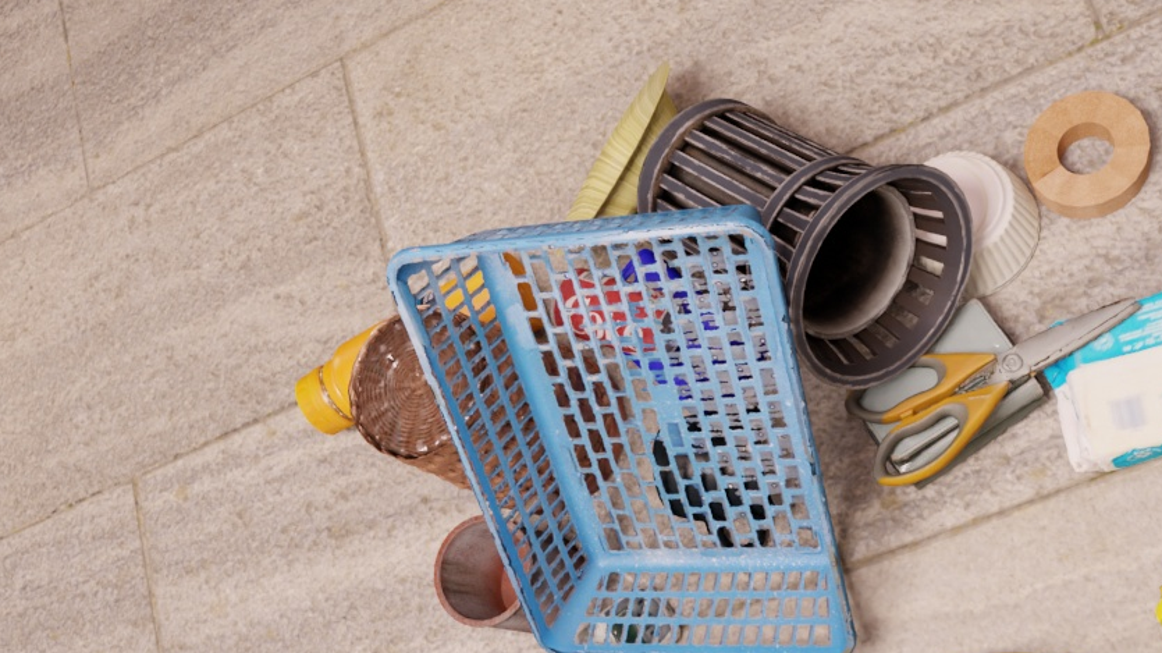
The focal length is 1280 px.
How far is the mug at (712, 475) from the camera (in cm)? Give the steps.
Edge pixels: (658, 478), (799, 479)
Real size across the line of sight ~ 11.3 cm
Apparent size = sqrt((799 - 658)**2 + (479 - 478)**2) = 141 px
Depth = focal length * real size / apparent size = 1280 * 11.3 / 141 = 102.6 cm
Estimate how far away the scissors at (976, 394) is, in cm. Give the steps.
Edge pixels: (880, 442), (1138, 309)
Real size across the line of sight ~ 21.1 cm
Apparent size = sqrt((1138 - 880)**2 + (442 - 309)**2) = 290 px
Depth = focal length * real size / apparent size = 1280 * 21.1 / 290 = 93.1 cm
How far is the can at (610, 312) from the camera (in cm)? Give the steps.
Edge pixels: (549, 310), (671, 310)
Real size across the line of sight ~ 9.5 cm
Apparent size = 671 - 549 = 122 px
Depth = focal length * real size / apparent size = 1280 * 9.5 / 122 = 99.7 cm
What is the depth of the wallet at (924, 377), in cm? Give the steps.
Edge pixels: (878, 442), (1010, 339)
Real size across the line of sight ~ 12.9 cm
Apparent size = sqrt((1010 - 878)**2 + (442 - 339)**2) = 167 px
Depth = focal length * real size / apparent size = 1280 * 12.9 / 167 = 98.9 cm
